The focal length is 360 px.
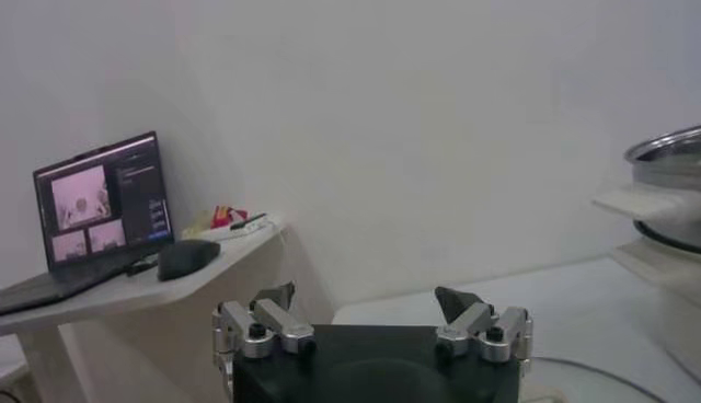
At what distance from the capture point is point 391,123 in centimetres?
66.0

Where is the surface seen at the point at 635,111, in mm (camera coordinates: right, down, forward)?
(454, -147, 571)

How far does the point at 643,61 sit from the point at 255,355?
2.298 feet

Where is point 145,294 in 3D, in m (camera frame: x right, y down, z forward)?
(-0.247, 0.108, 0.426)

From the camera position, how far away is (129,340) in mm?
881

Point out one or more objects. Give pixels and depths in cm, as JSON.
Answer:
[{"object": "laptop", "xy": [104, 202], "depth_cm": 78.3}]

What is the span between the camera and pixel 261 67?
0.693 meters

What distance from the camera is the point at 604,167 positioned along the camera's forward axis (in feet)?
1.959

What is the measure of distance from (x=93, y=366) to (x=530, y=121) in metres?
1.167

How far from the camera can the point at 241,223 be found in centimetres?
64.8

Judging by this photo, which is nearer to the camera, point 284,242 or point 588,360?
point 588,360

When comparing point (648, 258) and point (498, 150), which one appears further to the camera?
point (498, 150)

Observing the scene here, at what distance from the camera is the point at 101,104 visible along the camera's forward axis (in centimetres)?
78.3

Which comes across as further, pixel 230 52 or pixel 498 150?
pixel 230 52

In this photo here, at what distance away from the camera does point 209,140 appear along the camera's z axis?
0.744 meters

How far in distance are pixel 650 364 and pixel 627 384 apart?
0.141 feet

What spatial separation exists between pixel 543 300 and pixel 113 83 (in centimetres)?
93.0

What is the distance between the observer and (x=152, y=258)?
60.6 centimetres
